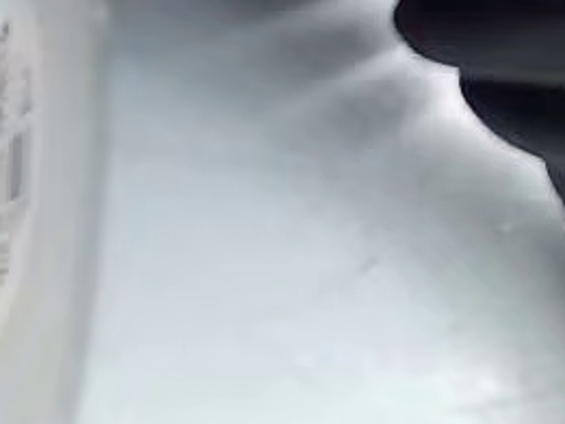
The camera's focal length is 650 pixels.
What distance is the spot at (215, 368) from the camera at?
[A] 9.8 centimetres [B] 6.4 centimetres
B
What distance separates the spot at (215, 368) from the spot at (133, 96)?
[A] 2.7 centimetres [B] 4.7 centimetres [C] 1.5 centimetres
A
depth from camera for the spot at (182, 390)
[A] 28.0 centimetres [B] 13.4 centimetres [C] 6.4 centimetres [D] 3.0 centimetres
C
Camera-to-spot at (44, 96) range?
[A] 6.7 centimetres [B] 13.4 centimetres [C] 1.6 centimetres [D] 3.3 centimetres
A
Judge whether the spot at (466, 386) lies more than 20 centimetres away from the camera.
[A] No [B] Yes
A
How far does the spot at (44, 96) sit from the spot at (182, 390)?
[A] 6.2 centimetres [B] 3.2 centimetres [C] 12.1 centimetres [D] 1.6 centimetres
B
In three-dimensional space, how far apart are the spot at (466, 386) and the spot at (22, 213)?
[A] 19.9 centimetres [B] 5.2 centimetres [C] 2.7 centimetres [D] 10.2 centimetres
B
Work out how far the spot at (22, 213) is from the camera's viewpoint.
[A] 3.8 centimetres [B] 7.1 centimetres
B
